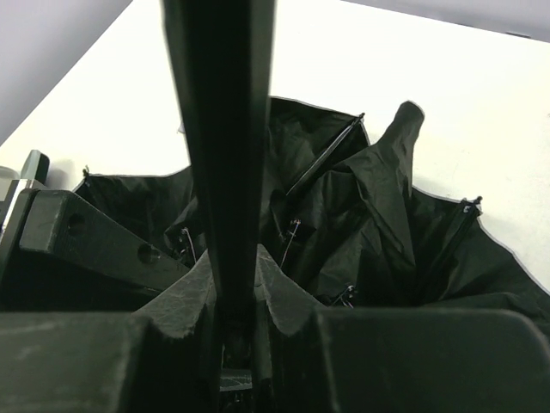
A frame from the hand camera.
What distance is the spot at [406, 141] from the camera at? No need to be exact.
~30 cm
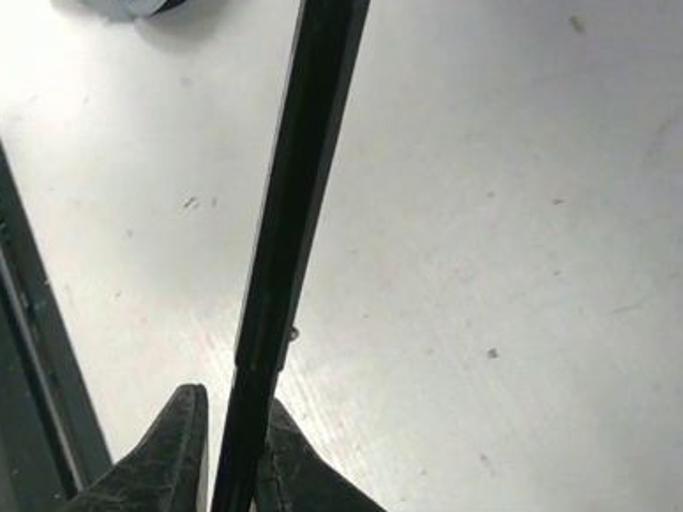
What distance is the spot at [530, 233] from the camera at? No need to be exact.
~42 cm
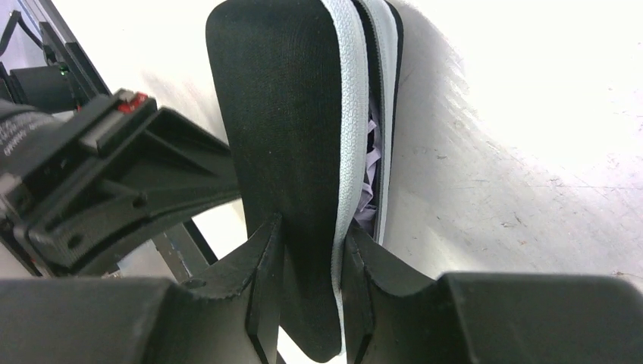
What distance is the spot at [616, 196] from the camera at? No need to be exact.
~10 cm
